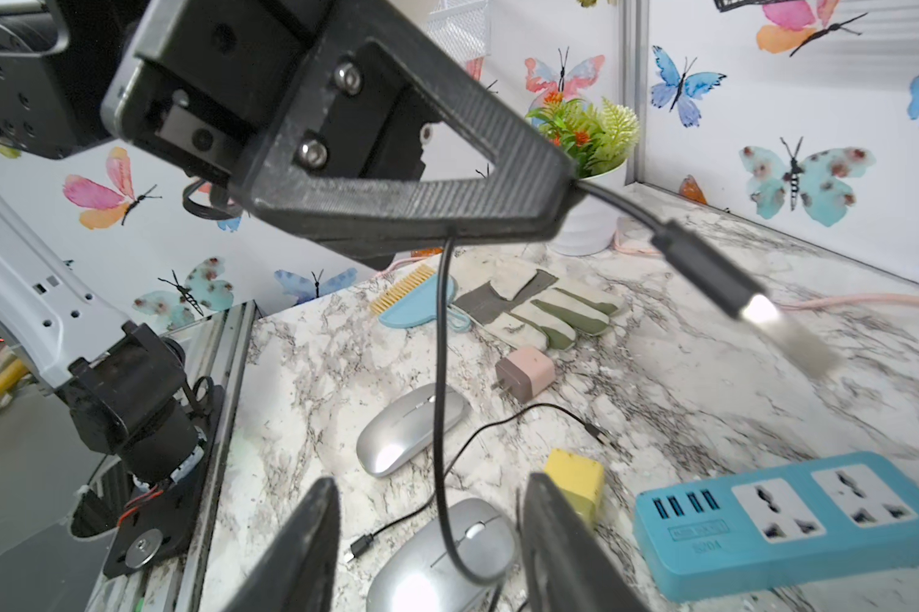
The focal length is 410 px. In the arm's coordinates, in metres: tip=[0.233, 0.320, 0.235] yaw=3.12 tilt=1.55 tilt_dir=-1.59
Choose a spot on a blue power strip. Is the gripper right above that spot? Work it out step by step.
Blue power strip: pixel (783, 526)
Where the gripper would land: below the image
Error right in the image ≈ 0.178 m
Error up in the image ≈ 0.089 m
Image right, in the arm's axes = (cos(yaw), sin(yaw)) = (cos(3.12), sin(3.12)) = (-1.000, 0.022)
Image up, in the arm's axes = (-sin(yaw), cos(yaw)) = (-0.022, -1.000)
Move = error right * image right + error up * image up = 0.178 * (-1.000, 0.022) + 0.089 * (-0.022, -1.000) = (-0.180, -0.085) m
New position = tip + move = (0.233, 0.320) + (-0.180, -0.085) = (0.053, 0.235) m
Distance to move = sqrt((-0.180)^2 + (-0.085)^2) = 0.199 m
Lined up (within 0.02 m)? 0.199 >= 0.02, so no
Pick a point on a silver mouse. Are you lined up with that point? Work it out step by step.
Silver mouse: pixel (402, 595)
Where the gripper would land: below the image
Error right in the image ≈ -0.058 m
Error up in the image ≈ 0.084 m
Image right, in the arm's axes = (cos(yaw), sin(yaw)) = (cos(3.12), sin(3.12)) = (-1.000, 0.022)
Image up, in the arm's axes = (-sin(yaw), cos(yaw)) = (-0.022, -1.000)
Move = error right * image right + error up * image up = -0.058 * (-1.000, 0.022) + 0.084 * (-0.022, -1.000) = (0.056, -0.085) m
New position = tip + move = (0.233, 0.320) + (0.056, -0.085) = (0.289, 0.235) m
Distance to move = sqrt(0.056^2 + (-0.085)^2) = 0.102 m
Lined up (within 0.02 m)? 0.102 >= 0.02, so no
